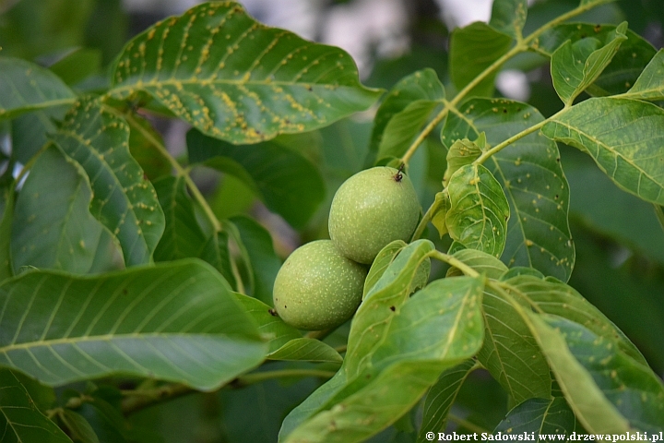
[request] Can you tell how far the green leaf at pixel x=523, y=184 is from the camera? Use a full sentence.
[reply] The green leaf at pixel x=523, y=184 is at a depth of 435 millimetres.
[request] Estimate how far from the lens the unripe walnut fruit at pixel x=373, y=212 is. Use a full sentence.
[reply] Relative to the camera, the unripe walnut fruit at pixel x=373, y=212 sits at a depth of 400 millimetres.
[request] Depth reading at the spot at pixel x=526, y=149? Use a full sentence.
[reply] The spot at pixel x=526, y=149 is at a depth of 438 millimetres.
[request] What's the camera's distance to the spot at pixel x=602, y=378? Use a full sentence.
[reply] The estimated depth of the spot at pixel x=602, y=378 from the camera is 332 millimetres.
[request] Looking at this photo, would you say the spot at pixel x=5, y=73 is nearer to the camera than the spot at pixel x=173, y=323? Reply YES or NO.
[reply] NO
